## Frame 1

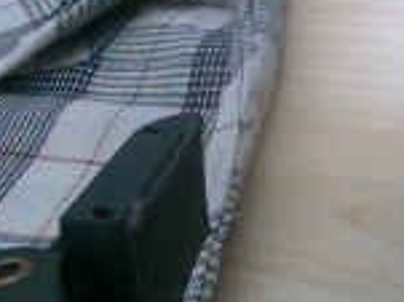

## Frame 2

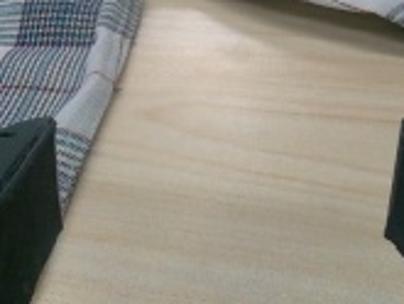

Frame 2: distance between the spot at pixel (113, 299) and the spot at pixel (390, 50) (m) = 0.14
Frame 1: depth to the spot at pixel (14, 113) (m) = 0.21
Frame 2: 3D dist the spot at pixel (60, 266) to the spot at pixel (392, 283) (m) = 0.08
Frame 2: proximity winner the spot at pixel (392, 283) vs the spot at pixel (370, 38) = spot at pixel (392, 283)
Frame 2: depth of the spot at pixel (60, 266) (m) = 0.14
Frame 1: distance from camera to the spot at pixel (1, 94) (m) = 0.22
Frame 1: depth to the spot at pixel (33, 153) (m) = 0.19
